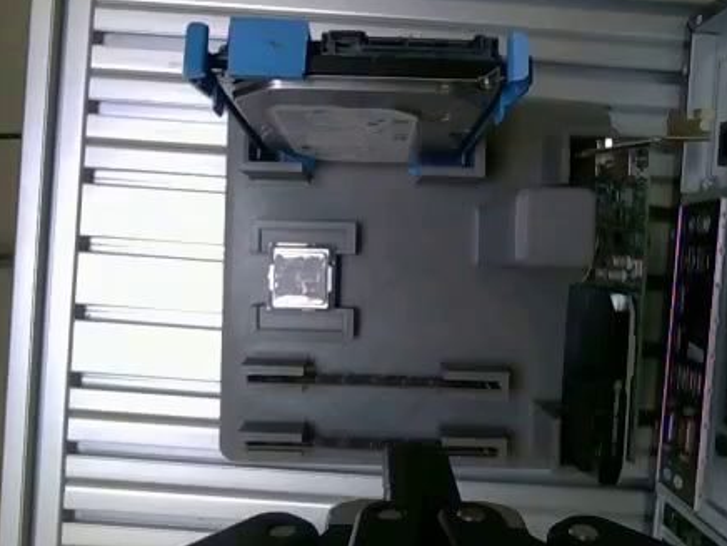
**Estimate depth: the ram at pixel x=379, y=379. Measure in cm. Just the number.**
37.0

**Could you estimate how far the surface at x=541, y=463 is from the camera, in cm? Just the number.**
37.5

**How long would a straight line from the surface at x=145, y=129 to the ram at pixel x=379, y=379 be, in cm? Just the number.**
19.5

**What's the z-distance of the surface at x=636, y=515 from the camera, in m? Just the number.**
0.380

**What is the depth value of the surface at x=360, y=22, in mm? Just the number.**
374

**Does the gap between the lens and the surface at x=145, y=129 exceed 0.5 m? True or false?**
false

